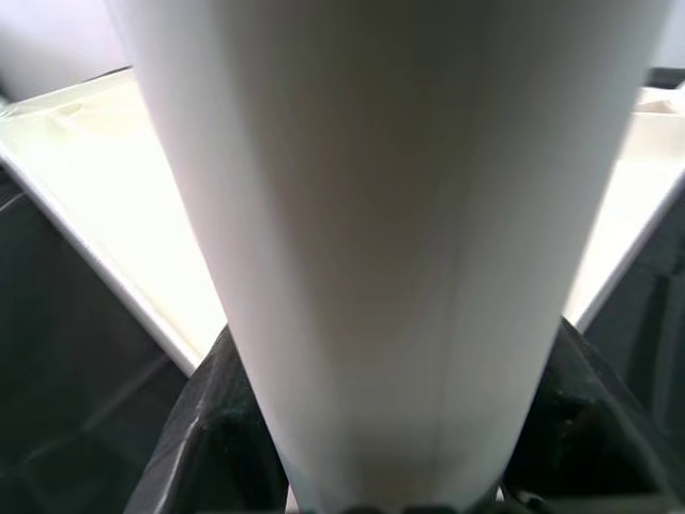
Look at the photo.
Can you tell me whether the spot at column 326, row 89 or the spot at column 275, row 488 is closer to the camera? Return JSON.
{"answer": "spot at column 326, row 89"}
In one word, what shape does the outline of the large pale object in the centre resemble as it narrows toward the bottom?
Trapezoid
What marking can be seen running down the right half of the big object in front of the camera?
a faint vertical line
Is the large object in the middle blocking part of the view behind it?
Yes, it is
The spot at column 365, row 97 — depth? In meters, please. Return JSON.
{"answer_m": 0.039}
